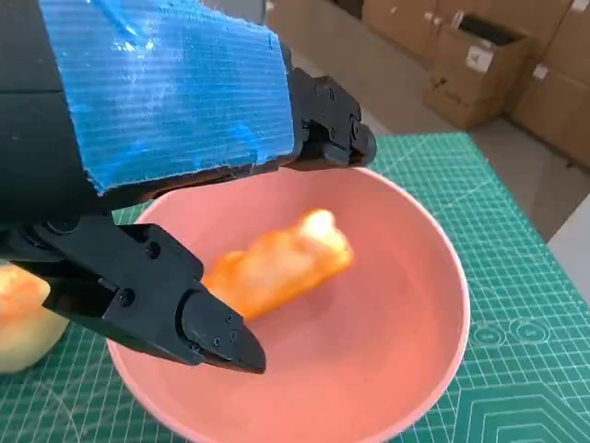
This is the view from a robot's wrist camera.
Prompt: Range to pixel (x=228, y=395)? A rough figure will do.
Response: Estimated at 193mm.

Prompt: Is pixel (x=175, y=378) or is pixel (x=373, y=298) the farther one from the camera?
Response: Pixel (x=373, y=298), I'd say.

Prompt: Now determine: pixel (x=250, y=423) or pixel (x=125, y=377), which is farther from the camera?
Response: Pixel (x=250, y=423) lies farther out.

Prompt: How much distance separates the camera from pixel (x=39, y=389)? A rough figure will do.
Response: That's 246mm.

Prompt: Estimate depth: pixel (x=443, y=42). A rough figure will do.
Response: About 1595mm.

Prompt: Distance, pixel (x=443, y=42) to pixel (x=228, y=395)? A rough figure will do.
Response: 1807mm

